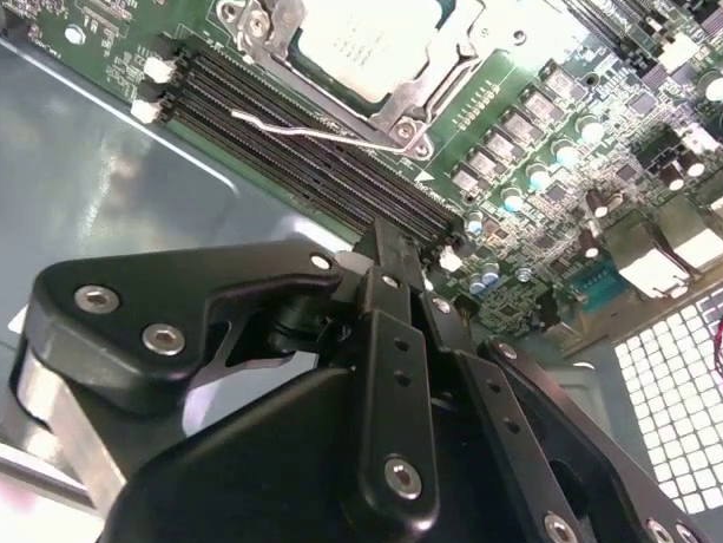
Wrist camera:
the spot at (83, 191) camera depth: 6.8 inches
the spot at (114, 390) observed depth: 2.6 inches
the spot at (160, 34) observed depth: 6.8 inches
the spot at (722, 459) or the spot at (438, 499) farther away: The spot at (722, 459)
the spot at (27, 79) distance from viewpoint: 7.5 inches
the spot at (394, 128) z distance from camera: 7.7 inches
